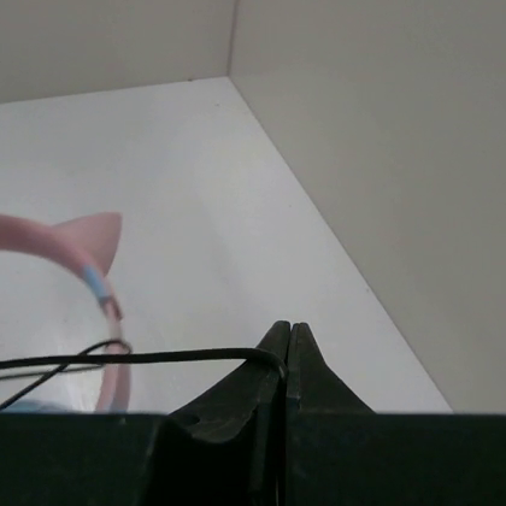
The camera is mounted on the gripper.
How much space is there between your fingertips and the pointed cat ear? [centimeters] Digits only.
19.0
